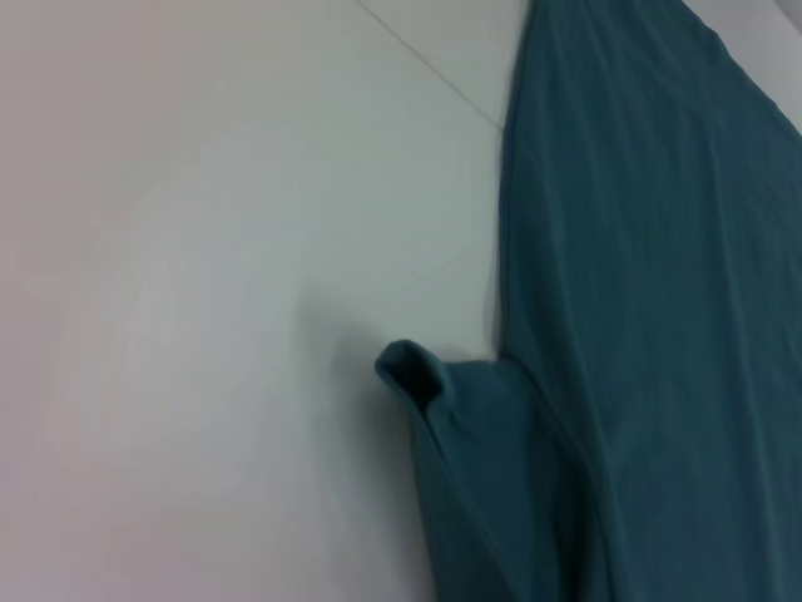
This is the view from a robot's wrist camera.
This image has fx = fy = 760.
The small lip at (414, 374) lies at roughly 240 mm from the camera.
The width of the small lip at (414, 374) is 23 mm.
